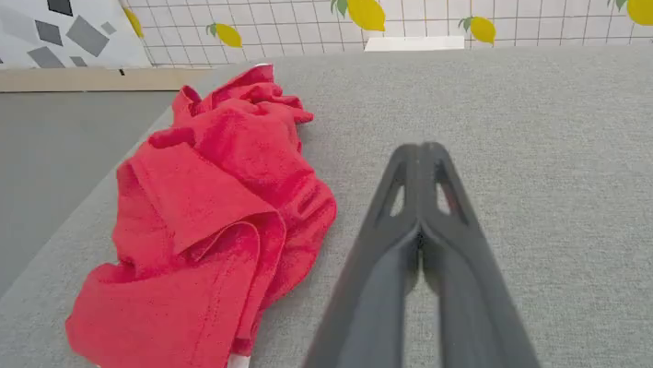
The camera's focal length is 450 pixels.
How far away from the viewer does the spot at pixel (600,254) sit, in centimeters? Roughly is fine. It's about 24 cm away.
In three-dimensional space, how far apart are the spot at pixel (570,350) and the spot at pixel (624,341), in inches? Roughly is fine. Estimated: 1 in.
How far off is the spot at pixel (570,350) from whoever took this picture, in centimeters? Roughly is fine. The spot at pixel (570,350) sits about 21 cm away.
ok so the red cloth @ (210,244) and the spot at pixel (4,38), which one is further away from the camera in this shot The spot at pixel (4,38) is more distant.
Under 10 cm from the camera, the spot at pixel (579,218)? no
